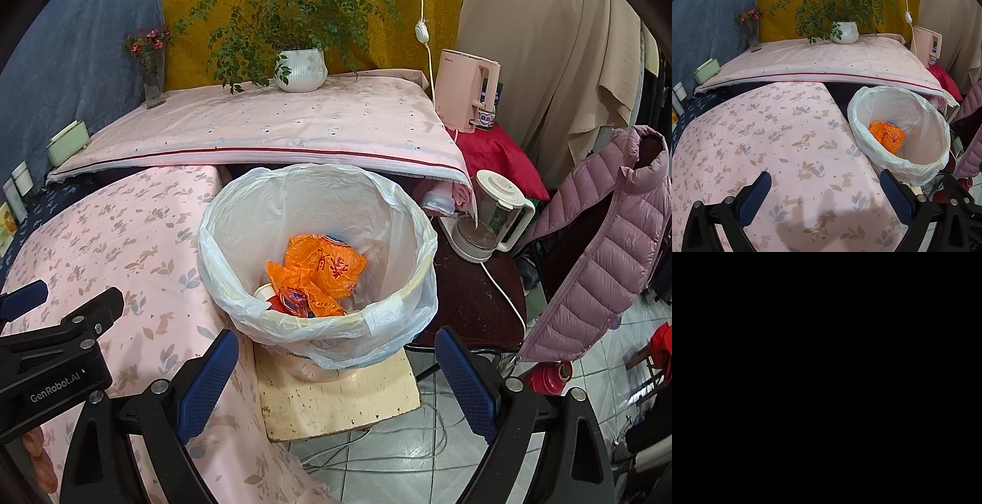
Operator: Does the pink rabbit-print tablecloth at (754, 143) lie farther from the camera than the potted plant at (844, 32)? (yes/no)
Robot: No.
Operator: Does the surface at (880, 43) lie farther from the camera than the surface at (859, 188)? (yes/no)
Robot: Yes.
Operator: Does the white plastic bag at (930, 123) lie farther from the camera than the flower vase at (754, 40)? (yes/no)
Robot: No.
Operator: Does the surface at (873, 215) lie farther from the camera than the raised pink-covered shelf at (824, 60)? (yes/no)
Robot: No.
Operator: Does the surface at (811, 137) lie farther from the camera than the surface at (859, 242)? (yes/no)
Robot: Yes.
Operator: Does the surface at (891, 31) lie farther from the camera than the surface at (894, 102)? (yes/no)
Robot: Yes.
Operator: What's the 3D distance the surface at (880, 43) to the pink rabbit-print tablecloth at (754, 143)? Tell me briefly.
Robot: roughly 847 mm
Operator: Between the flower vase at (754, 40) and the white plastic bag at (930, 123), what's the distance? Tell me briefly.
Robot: approx 1260 mm
